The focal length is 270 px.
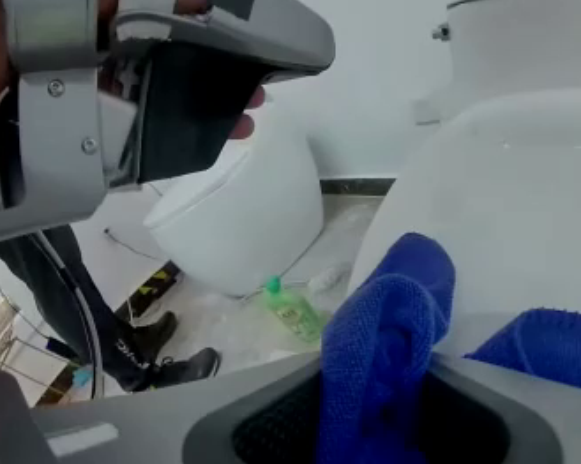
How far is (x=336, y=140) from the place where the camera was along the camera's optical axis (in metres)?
1.106

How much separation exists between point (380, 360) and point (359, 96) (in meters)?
0.973

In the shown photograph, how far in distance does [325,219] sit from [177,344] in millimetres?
814

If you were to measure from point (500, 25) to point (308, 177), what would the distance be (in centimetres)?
81.7

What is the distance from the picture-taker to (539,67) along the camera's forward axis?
0.228 metres

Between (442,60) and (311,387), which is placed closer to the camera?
(311,387)

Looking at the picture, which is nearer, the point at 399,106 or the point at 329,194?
the point at 399,106

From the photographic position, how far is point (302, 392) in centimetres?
8.1

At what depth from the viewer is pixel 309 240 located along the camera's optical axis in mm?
1100

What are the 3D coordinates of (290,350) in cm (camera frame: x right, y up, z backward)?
(-1.2, -33.9, -75.6)

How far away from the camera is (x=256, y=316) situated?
937 mm

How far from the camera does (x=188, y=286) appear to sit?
54.50 inches

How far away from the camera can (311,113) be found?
1.110 metres

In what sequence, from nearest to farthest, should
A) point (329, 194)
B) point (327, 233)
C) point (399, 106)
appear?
point (399, 106), point (327, 233), point (329, 194)

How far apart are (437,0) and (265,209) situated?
823 mm

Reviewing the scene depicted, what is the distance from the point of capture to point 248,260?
96.9 centimetres

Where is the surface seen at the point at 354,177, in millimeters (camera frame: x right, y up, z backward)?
(283, 252, -1177)

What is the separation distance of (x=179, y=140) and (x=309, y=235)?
980 millimetres

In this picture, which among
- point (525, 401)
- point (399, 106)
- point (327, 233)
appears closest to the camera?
point (525, 401)

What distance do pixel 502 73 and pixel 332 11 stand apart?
684 millimetres

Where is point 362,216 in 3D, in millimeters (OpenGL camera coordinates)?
(297, 65, -1079)

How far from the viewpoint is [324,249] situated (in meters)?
1.041
